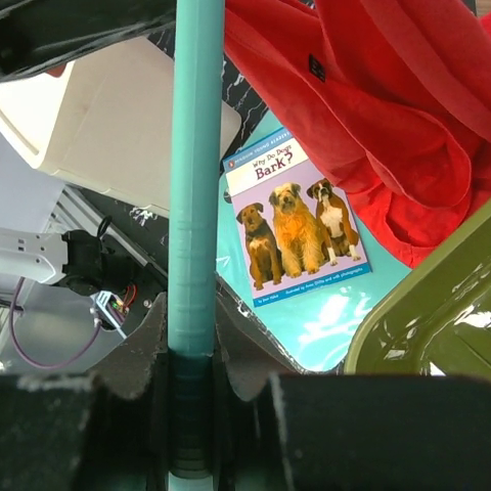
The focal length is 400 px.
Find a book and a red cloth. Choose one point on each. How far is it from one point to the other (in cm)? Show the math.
Book: at (302, 244), depth ≈ 49.8 cm
Red cloth: at (409, 125), depth ≈ 35.1 cm
Offset in the image plane ≈ 11.9 cm
Depth offset = 49.8 − 35.1 = 14.7 cm
Distance = √(offset in the image plane² + depth offset²) = √(11.9² + 14.7²) = 18.9 cm
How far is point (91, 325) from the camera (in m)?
0.734
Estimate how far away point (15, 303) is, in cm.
90.7
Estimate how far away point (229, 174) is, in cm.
59.4
